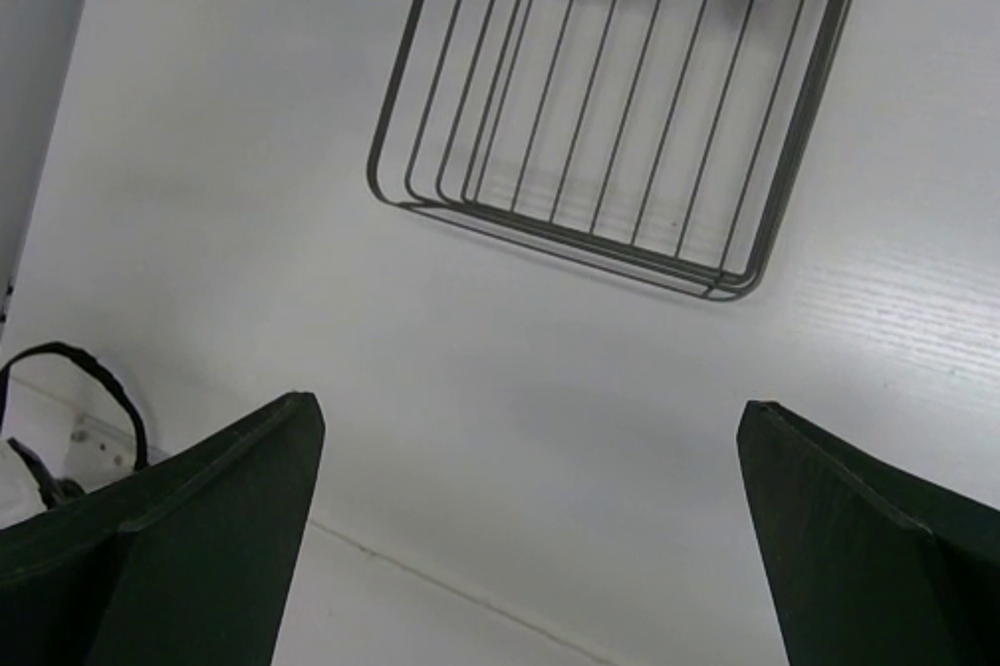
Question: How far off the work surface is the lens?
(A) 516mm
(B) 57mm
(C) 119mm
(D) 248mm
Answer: A

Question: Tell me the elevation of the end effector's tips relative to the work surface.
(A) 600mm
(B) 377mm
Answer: B

